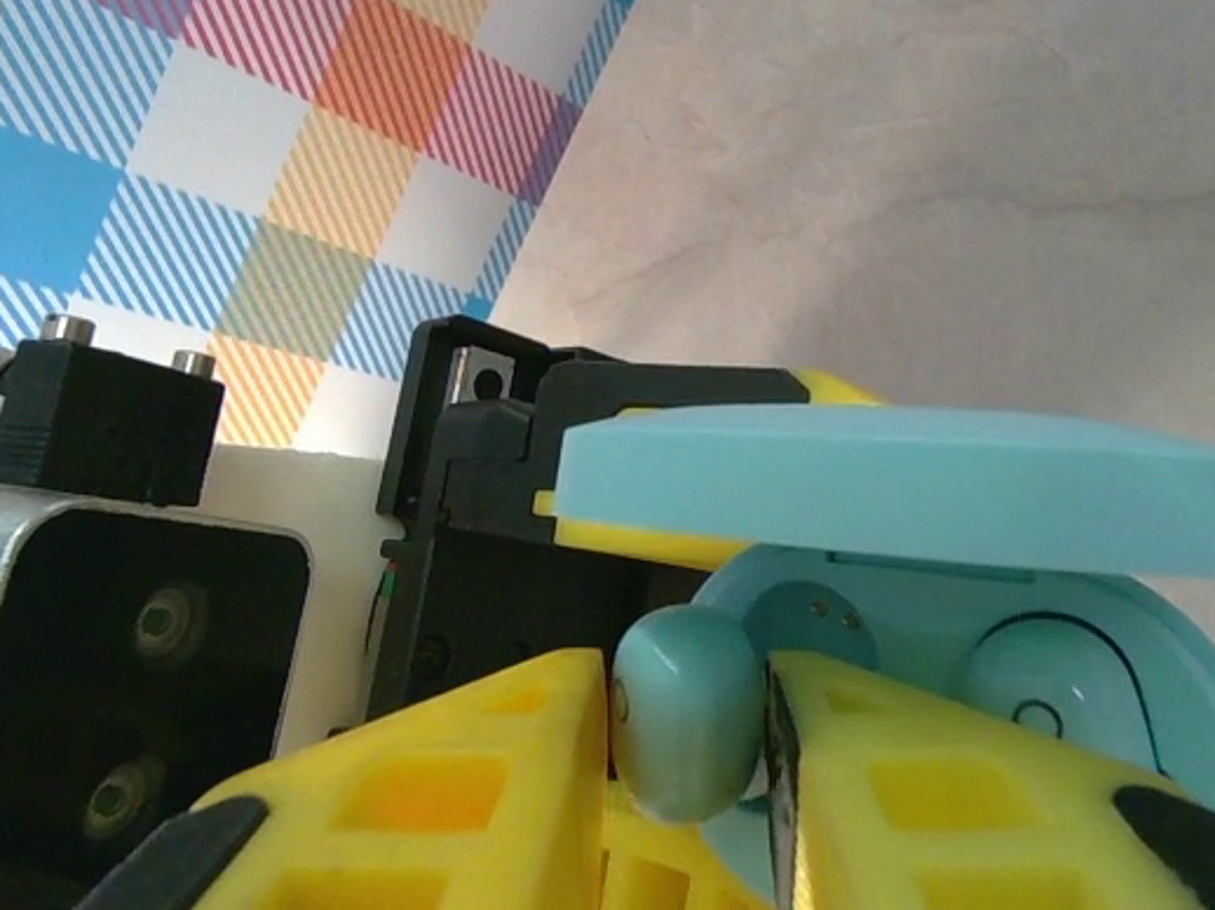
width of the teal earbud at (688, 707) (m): 0.014
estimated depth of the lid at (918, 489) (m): 0.059
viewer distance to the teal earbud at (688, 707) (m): 0.082
